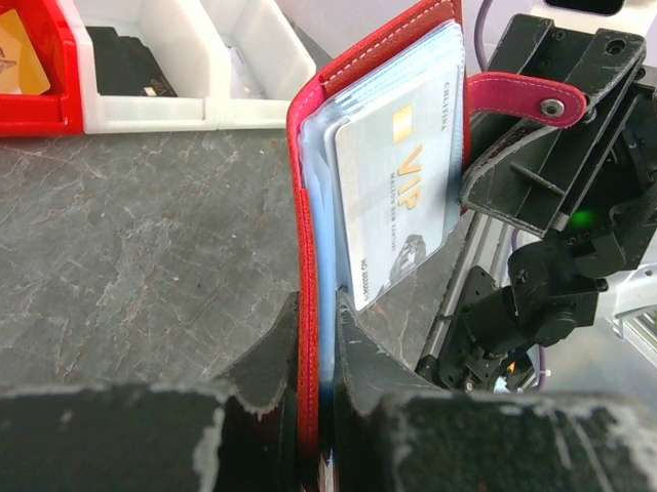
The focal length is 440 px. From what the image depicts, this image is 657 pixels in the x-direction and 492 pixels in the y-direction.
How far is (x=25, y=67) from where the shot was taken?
33.9 cm

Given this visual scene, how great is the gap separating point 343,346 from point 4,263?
0.29 m

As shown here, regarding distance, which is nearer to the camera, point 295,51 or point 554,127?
point 554,127

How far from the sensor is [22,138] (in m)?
0.34

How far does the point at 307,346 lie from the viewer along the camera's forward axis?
0.292 ft

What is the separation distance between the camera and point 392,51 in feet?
0.43

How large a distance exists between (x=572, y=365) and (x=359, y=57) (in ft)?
1.98

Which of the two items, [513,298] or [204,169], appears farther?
[513,298]

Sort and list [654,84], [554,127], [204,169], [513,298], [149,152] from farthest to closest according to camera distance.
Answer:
[513,298] > [204,169] > [149,152] > [654,84] > [554,127]

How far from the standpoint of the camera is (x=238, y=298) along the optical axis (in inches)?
14.66

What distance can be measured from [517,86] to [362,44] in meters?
0.08

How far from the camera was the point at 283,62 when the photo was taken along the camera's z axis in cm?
49.9

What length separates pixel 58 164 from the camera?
34.7 centimetres

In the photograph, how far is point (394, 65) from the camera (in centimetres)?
13.1

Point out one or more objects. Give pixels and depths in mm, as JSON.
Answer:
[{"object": "light grey credit card", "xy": [396, 195], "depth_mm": 157}, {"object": "red cover", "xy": [296, 121], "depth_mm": 120}]

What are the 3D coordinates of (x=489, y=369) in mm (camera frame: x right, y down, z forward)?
(175, 135, 483)

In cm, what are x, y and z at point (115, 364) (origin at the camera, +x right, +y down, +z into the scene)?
(-14.3, 8.0, 29.5)

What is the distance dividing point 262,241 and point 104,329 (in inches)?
6.31
